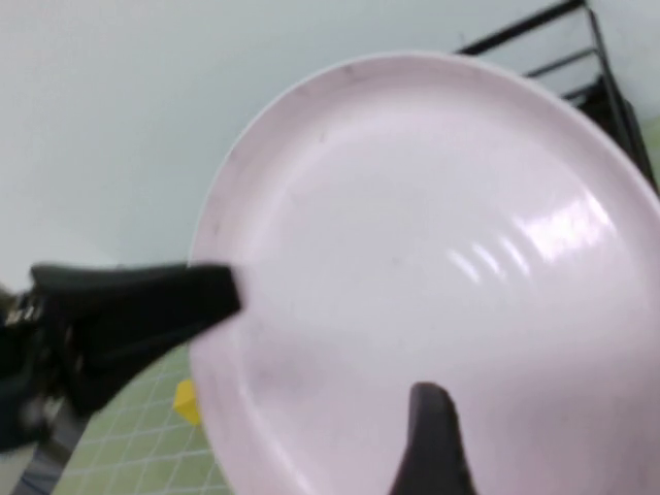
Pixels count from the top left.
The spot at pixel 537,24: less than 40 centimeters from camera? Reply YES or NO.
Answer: NO
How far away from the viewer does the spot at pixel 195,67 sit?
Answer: around 68.0 centimeters
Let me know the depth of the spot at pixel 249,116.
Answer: around 72.2 centimeters
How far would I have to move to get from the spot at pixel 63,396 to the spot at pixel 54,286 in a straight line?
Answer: around 3.6 centimeters
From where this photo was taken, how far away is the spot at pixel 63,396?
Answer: around 20.4 centimeters
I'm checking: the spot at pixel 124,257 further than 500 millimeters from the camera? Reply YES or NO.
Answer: YES
